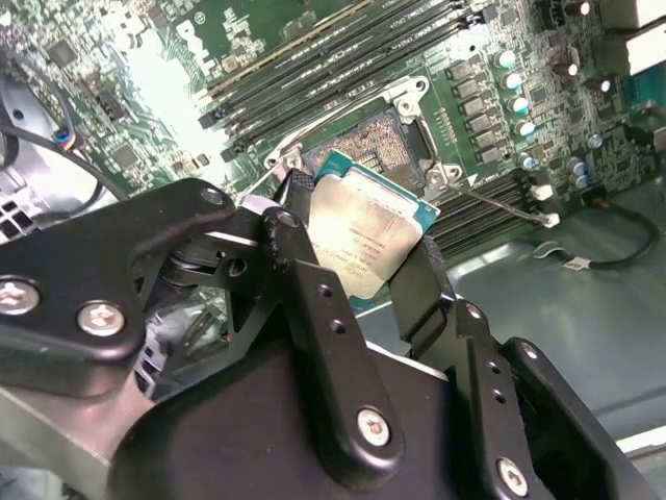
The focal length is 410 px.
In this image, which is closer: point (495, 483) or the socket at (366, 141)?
point (495, 483)
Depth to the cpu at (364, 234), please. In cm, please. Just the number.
14.9
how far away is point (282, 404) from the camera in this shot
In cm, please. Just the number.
6.9
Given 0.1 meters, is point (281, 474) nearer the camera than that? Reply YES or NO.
YES
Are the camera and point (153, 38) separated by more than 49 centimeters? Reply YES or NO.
NO
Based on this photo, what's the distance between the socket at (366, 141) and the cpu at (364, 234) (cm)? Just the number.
10.6
